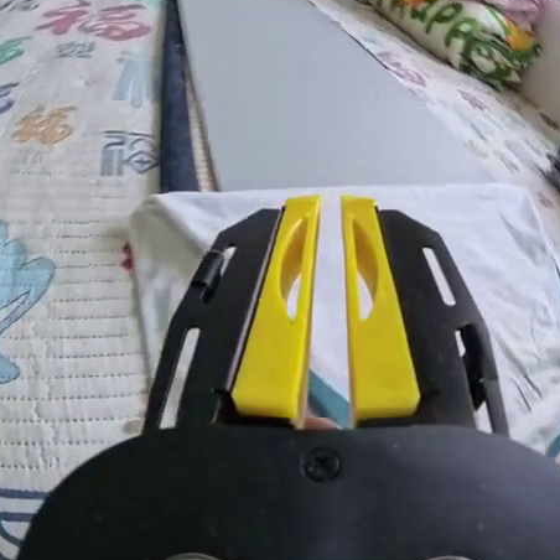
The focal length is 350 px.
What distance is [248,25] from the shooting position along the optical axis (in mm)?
839

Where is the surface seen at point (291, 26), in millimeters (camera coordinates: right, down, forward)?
(17, -824, 945)

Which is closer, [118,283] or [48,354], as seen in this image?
[48,354]

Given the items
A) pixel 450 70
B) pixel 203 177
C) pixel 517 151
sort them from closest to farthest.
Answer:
1. pixel 203 177
2. pixel 517 151
3. pixel 450 70

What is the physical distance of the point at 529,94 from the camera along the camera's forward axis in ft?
5.633

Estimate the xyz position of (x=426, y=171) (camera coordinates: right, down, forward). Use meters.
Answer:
(0.295, -0.210, 0.633)

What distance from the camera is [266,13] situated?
967 mm

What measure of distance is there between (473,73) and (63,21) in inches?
81.56

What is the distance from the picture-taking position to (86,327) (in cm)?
32.9

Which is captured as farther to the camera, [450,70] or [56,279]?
[450,70]

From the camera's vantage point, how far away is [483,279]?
1.600 ft

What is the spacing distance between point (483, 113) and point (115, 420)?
1.508m

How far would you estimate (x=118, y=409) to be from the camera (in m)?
0.298

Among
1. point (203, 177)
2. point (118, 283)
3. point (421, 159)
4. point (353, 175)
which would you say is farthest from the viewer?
point (421, 159)

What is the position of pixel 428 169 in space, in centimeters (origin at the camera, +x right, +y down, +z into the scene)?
(30.1, -21.7, 63.8)

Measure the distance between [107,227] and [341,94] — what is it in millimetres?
609

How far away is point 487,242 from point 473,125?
68.3 cm

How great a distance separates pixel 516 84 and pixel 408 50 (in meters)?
1.060

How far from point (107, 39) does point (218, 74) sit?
1.009 ft

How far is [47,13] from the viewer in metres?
0.634

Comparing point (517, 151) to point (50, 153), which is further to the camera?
point (517, 151)

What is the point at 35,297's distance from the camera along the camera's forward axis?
1.062 feet

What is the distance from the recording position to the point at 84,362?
31.1 centimetres
